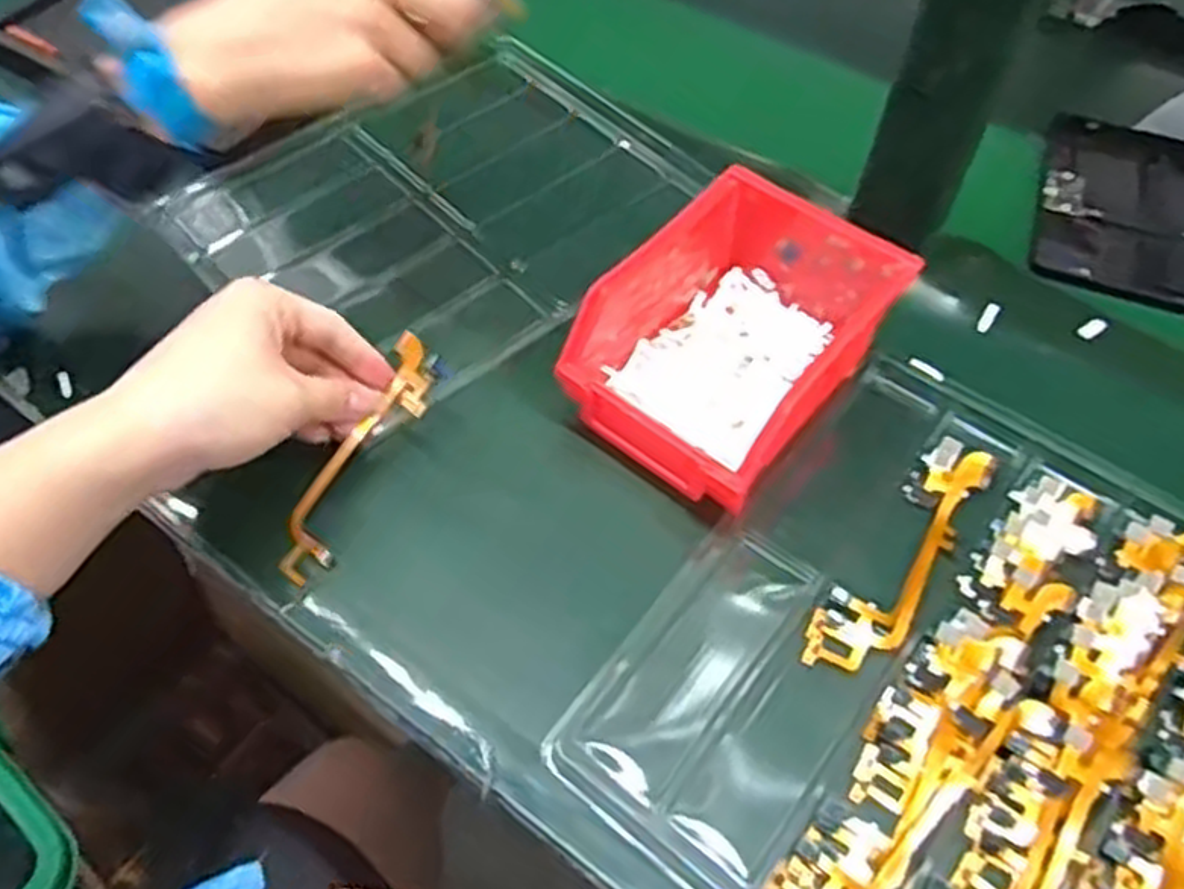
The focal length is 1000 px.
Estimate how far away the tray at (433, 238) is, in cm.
58.5
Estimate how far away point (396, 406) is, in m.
0.46
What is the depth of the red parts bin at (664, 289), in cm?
47.6
